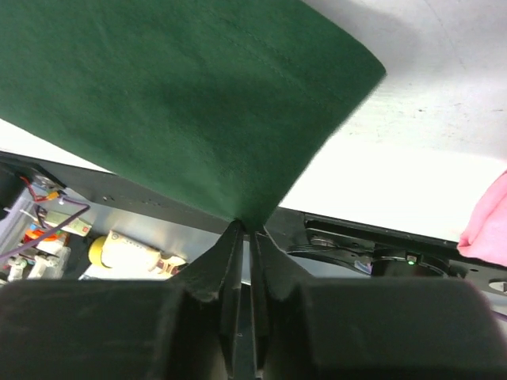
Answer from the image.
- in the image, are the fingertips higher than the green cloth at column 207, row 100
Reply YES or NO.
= NO.
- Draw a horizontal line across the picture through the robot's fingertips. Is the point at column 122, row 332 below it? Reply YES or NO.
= YES.
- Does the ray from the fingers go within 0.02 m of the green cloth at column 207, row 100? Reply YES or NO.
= NO.
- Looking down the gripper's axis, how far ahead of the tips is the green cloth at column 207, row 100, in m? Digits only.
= 0.048
